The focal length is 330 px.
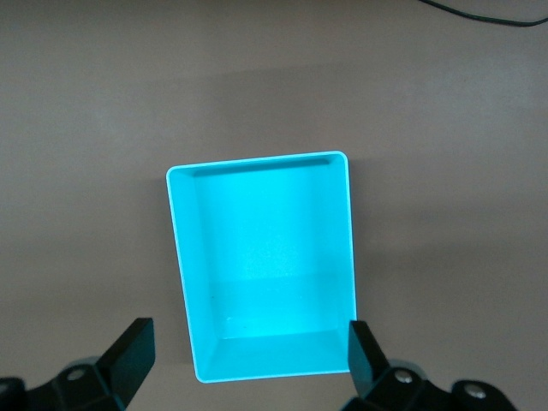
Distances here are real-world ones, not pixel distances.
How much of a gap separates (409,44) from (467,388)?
508 millimetres

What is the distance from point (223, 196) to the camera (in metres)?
0.520

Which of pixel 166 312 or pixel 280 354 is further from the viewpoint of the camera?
pixel 166 312

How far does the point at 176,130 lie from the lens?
509 mm

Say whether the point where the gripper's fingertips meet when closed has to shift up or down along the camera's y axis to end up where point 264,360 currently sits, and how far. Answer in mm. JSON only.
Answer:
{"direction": "down", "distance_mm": 175}

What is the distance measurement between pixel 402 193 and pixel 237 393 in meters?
0.437

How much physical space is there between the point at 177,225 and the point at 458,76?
461 mm

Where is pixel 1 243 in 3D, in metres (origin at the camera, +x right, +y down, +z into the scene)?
(-0.451, 0.060, 0.539)

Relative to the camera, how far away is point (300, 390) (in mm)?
567

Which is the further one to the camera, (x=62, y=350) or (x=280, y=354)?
(x=62, y=350)

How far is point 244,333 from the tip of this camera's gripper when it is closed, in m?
0.423

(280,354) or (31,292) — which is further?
(31,292)

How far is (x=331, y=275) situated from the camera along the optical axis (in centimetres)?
53.6

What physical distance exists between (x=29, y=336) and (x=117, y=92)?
1.438 ft

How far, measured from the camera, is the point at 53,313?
55.5 cm

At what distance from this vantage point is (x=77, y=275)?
545 mm

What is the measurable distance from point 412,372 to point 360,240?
432 mm

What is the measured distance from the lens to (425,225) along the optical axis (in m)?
0.523

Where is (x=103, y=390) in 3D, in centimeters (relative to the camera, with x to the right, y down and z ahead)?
(-5.4, 5.7, 10.3)

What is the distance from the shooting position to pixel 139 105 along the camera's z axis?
50.5 centimetres

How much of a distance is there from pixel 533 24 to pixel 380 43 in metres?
0.221

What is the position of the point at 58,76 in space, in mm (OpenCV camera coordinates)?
(-332, -199, 501)

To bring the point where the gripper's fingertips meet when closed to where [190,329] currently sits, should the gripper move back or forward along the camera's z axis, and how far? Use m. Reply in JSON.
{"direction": "forward", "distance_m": 0.283}

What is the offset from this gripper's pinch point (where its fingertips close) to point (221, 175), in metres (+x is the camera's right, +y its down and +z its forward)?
(-0.074, -0.109, 0.351)

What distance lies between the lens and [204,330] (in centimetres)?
49.4
